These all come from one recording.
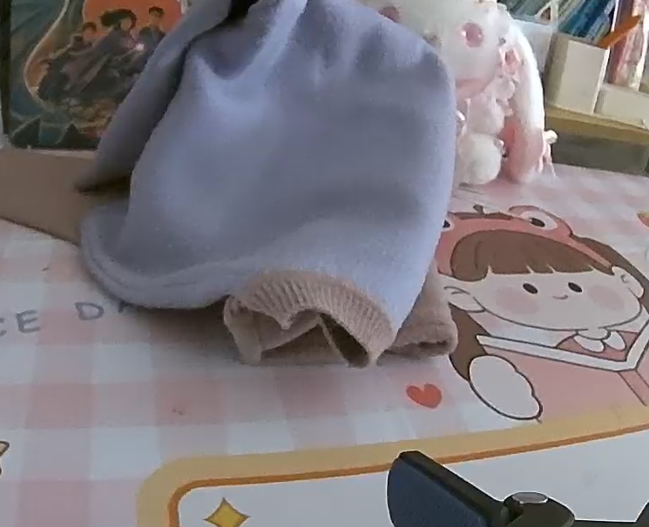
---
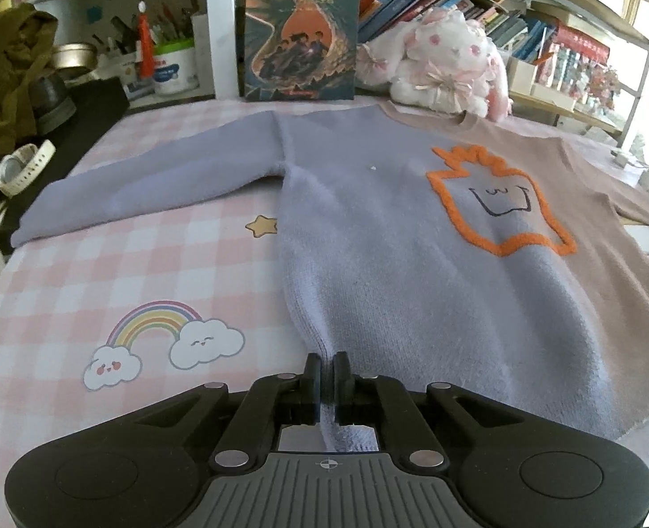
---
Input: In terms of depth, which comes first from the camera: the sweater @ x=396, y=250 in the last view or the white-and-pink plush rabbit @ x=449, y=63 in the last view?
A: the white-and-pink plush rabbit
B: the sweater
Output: B
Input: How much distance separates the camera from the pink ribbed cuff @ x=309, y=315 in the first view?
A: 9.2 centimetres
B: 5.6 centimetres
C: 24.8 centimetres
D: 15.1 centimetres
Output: C
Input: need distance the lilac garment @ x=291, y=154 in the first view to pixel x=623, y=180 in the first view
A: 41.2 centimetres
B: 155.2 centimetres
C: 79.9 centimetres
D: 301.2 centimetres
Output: A
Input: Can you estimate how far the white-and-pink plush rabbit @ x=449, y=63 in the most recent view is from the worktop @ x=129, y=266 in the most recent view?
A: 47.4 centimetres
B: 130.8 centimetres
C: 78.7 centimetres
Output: A
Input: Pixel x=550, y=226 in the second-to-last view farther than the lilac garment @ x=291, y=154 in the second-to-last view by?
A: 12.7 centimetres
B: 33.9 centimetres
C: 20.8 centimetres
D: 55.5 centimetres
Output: A
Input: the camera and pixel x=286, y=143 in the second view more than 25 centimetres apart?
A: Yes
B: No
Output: A
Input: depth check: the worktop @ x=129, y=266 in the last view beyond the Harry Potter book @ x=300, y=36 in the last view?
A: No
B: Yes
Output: A
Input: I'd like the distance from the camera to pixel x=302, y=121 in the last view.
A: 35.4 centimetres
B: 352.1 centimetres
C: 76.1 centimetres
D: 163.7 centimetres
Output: A
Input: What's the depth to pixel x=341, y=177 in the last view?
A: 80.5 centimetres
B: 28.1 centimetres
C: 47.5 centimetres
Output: B
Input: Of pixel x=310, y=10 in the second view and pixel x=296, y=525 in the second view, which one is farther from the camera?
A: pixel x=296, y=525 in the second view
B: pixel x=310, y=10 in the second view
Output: B
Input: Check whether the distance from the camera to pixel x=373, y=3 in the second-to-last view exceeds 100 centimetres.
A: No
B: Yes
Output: A
